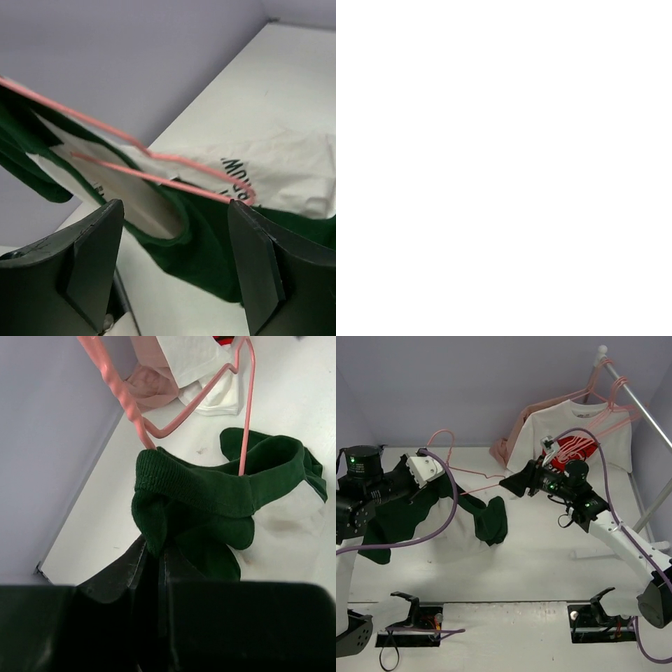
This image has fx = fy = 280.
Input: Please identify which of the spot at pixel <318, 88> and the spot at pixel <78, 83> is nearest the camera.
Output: The spot at pixel <318, 88>.
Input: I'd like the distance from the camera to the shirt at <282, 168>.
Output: 48.1 centimeters, roughly.
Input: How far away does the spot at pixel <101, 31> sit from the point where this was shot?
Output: About 62.0 centimeters from the camera.
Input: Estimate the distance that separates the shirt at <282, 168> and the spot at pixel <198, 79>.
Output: approx 41.2 centimeters
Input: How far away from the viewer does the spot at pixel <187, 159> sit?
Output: Its depth is about 63.6 centimeters.
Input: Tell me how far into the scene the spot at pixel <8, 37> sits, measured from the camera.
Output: Maybe 55.2 centimeters.
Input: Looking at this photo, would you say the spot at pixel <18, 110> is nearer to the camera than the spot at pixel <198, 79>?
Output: yes
